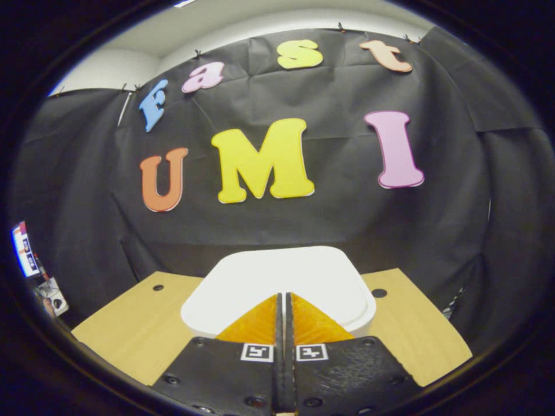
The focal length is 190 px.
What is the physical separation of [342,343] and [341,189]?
0.55m

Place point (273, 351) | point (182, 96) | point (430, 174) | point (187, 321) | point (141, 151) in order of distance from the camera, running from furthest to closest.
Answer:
point (141, 151) → point (182, 96) → point (430, 174) → point (187, 321) → point (273, 351)

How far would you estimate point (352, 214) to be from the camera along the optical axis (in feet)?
1.87

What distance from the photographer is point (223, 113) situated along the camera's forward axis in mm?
620

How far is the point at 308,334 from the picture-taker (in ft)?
0.28

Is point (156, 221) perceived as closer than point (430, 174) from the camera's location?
No

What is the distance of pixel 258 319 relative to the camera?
10.6cm

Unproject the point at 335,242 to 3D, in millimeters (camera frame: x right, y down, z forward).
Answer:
(197, 136, 601)

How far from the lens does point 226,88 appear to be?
0.61 m

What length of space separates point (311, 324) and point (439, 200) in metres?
0.68

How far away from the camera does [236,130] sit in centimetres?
61.6

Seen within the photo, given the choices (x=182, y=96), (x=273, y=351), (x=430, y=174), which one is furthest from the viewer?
(x=182, y=96)

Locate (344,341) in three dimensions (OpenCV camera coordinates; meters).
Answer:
(0.033, 0.075, 0.064)

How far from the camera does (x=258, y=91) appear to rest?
58.3 centimetres

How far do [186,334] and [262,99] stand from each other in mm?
924

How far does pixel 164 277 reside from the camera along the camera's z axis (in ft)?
2.30

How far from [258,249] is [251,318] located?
567 millimetres

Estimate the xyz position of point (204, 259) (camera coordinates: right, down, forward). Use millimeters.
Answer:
(-309, 244, 710)

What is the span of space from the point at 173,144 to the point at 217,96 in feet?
0.98

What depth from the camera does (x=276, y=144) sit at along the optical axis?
23.40 inches

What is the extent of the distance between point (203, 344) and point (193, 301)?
13.9cm

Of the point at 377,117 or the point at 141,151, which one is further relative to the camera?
the point at 141,151

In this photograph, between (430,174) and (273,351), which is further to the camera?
(430,174)
